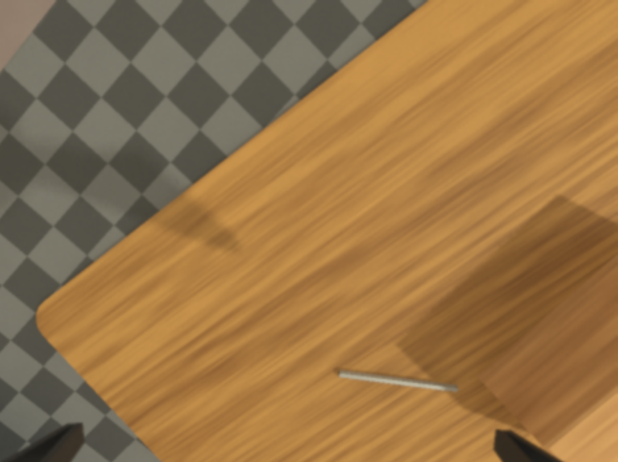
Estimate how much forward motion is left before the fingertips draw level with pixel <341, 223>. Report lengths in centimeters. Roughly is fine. 8 cm
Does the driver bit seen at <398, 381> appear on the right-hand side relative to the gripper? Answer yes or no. Yes
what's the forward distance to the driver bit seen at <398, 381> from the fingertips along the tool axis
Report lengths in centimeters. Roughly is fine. 8 cm
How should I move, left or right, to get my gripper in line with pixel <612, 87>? Right
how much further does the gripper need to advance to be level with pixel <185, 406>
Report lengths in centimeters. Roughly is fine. 8 cm
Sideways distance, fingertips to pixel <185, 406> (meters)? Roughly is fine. Left: 0.04 m
